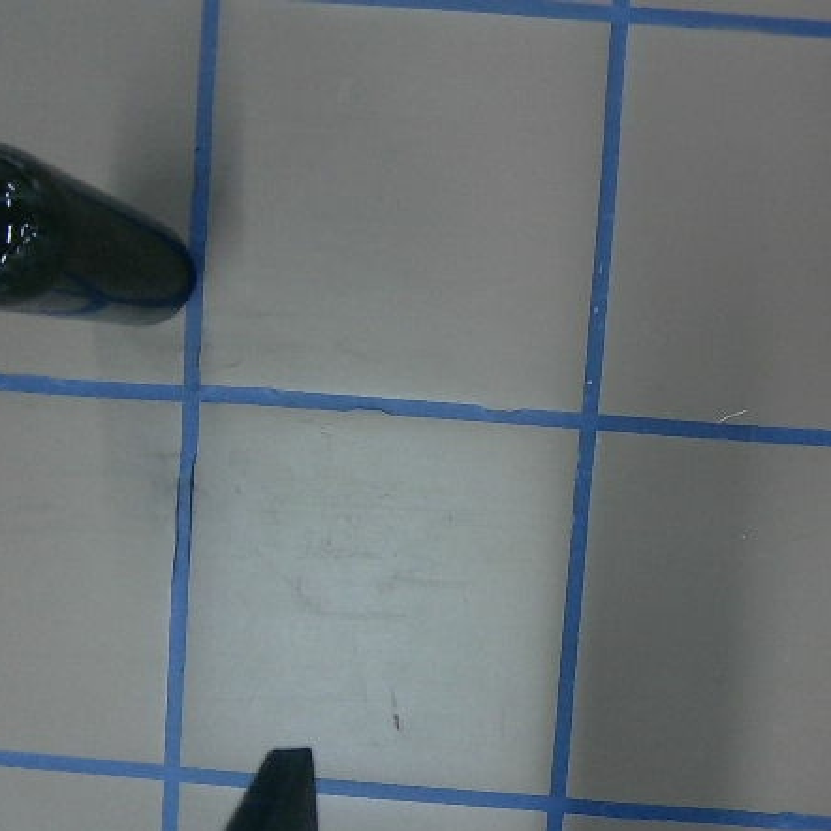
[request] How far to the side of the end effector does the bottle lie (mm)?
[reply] left by 217
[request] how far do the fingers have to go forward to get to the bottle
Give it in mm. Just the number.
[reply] 205
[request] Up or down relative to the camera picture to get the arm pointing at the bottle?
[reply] up
